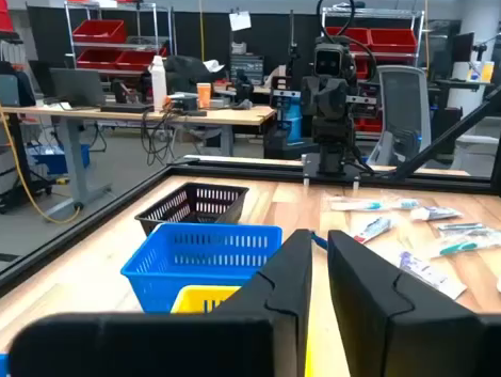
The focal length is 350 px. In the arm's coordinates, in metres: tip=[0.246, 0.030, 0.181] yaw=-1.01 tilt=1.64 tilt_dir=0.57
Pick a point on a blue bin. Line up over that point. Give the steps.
Blue bin: pixel (192, 253)
Going straight down, the gripper lands: below the picture
Offset right in the picture: about -0.125 m
Offset up in the picture: about 0.290 m
Picture right, in the arm's axes = (cos(yaw), sin(yaw)) = (cos(-1.01), sin(-1.01)) = (0.532, -0.847)
Picture up, in the arm's axes = (-sin(yaw), cos(yaw)) = (0.847, 0.532)
Move = offset right * picture right + offset up * picture up = -0.125 * (0.532, -0.847) + 0.290 * (0.847, 0.532) = (0.179, 0.260) m
New position = tip + move = (0.246, 0.030) + (0.179, 0.260) = (0.425, 0.290) m
Length of the move = sqrt(0.179^2 + 0.260^2) = 0.316 m
Lined up already (within 0.02 m)? 0.316 >= 0.02, so no
